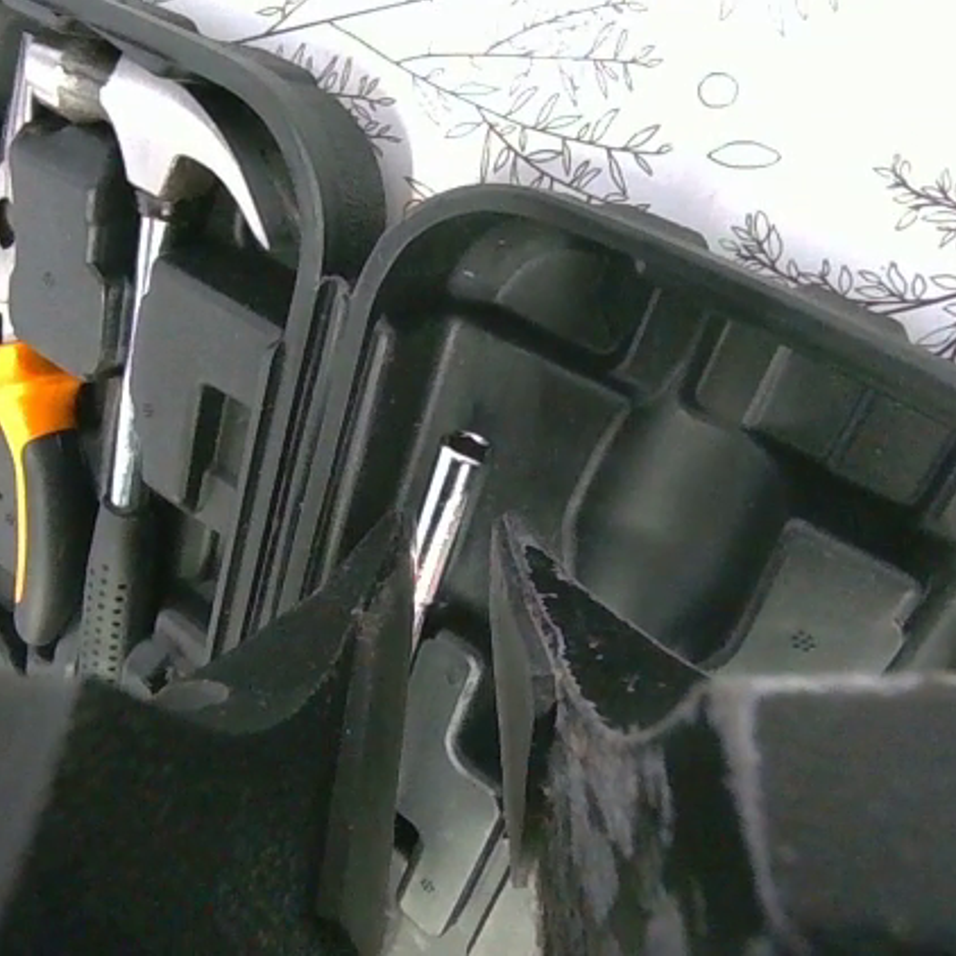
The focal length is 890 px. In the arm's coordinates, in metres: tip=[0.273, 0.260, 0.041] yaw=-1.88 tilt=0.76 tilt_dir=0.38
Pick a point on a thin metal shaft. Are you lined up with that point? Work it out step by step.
Thin metal shaft: pixel (447, 492)
Spot straight below the gripper: (502, 498)
Gap right in the picture: about -0.007 m
Gap up in the picture: about 0.003 m
Picture right, in the arm's axes = (cos(yaw), sin(yaw)) = (cos(-1.88), sin(-1.88)) = (-0.304, -0.953)
Picture up, in the arm's axes = (-sin(yaw), cos(yaw)) = (0.953, -0.304)
Move = gap right * picture right + gap up * picture up = -0.007 * (-0.304, -0.953) + 0.003 * (0.953, -0.304) = (0.005, 0.006) m
New position = tip + move = (0.273, 0.260) + (0.005, 0.006) = (0.278, 0.266) m
Distance to move = sqrt(0.005^2 + 0.006^2) = 0.008 m
Lined up (within 0.02 m)? 0.008 < 0.02, so yes
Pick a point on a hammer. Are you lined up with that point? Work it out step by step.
Hammer: pixel (143, 118)
Spot straight below the gripper: (502, 498)
Gap right in the picture: about -0.071 m
Gap up in the picture: about 0.067 m
Picture right, in the arm's axes = (cos(yaw), sin(yaw)) = (cos(-1.88), sin(-1.88)) = (-0.304, -0.953)
Picture up, in the arm's axes = (-sin(yaw), cos(yaw)) = (0.953, -0.304)
Move = gap right * picture right + gap up * picture up = -0.071 * (-0.304, -0.953) + 0.067 * (0.953, -0.304) = (0.085, 0.047) m
New position = tip + move = (0.273, 0.260) + (0.085, 0.047) = (0.358, 0.307) m
Distance to move = sqrt(0.085^2 + 0.047^2) = 0.097 m
Lined up (within 0.02 m)? 0.097 >= 0.02, so no
